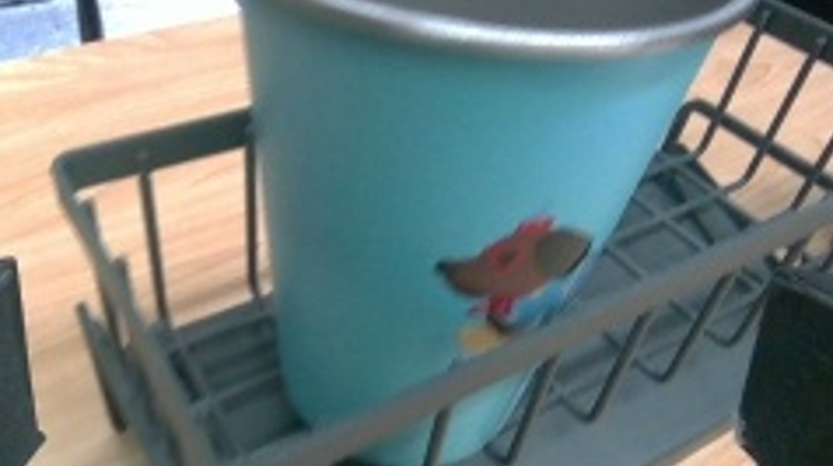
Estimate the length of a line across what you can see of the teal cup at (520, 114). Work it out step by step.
Real span ≈ 6.9 cm
Endpoints: (256, 149), (683, 93)
Apparent span = √((683 − 256)² + (149 − 93)²) = 431 px
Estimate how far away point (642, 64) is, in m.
0.10
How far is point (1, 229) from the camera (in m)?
0.30
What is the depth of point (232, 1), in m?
1.85
